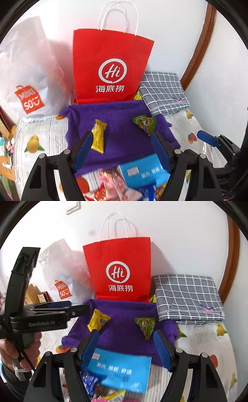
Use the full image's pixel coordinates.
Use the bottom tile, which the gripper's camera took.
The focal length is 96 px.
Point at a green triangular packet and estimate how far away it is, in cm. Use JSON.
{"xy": [146, 326], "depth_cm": 26.8}
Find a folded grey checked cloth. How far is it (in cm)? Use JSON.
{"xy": [187, 298], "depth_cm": 32.6}
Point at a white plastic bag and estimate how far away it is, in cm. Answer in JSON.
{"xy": [65, 275], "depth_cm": 30.7}
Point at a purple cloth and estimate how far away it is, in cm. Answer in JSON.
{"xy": [124, 337], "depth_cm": 29.6}
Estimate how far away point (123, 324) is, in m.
0.34
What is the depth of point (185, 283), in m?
0.37
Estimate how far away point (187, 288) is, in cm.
35.8
